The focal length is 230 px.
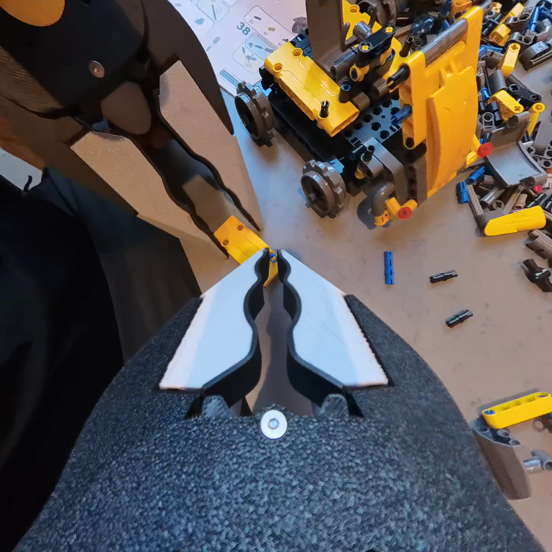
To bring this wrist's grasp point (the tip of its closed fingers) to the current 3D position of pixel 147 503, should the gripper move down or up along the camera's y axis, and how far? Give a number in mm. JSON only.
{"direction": "down", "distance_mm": 54}

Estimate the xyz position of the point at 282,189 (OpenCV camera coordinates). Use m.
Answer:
(0.005, -0.069, 0.185)

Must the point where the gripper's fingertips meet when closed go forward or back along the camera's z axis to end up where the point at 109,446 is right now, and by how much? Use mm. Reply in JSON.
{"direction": "back", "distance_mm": 102}

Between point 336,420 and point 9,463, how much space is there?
0.28m

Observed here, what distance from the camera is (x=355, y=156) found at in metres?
0.14

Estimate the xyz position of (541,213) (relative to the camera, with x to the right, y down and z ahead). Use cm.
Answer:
(17.6, -4.1, 15.3)

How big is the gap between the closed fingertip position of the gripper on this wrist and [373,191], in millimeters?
93

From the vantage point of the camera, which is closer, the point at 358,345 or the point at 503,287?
the point at 358,345

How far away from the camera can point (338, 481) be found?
0.142 feet

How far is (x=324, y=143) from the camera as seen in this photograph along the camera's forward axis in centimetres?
16.4

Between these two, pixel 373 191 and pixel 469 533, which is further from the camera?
pixel 373 191

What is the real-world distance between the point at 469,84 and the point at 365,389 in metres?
0.15

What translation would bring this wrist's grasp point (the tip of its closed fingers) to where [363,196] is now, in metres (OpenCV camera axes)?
(0.067, -0.046, 0.024)

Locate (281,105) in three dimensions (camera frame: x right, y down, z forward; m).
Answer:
(0.004, -0.128, 0.173)

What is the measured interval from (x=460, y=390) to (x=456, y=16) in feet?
0.95

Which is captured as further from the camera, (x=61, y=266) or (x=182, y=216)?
(x=61, y=266)

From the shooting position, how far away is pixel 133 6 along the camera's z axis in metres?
0.10

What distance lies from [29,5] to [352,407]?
0.18 m

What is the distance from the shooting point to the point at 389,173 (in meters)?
0.14

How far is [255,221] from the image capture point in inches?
6.61

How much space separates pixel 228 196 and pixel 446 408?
0.18 meters

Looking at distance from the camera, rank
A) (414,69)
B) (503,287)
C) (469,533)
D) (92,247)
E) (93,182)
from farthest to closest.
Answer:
(92,247) > (503,287) > (93,182) > (414,69) > (469,533)

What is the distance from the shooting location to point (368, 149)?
135 millimetres

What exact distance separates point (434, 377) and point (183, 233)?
0.476 ft

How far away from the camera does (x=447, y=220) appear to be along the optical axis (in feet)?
0.55

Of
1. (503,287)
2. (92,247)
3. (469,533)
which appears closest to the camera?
(469,533)

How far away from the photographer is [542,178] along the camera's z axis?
0.14 metres
